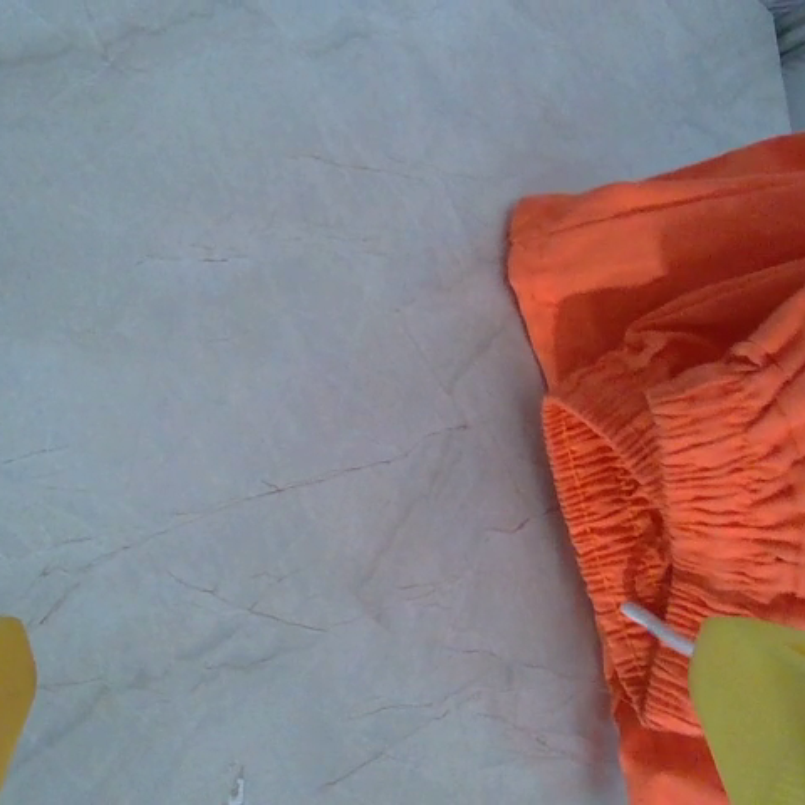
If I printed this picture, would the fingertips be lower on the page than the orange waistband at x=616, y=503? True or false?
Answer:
true
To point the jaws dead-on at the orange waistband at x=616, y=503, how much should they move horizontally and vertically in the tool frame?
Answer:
right by 10.9 centimetres and down by 8.7 centimetres
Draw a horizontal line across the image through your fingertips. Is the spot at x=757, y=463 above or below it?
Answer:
above
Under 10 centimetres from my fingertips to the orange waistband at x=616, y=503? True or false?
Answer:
false
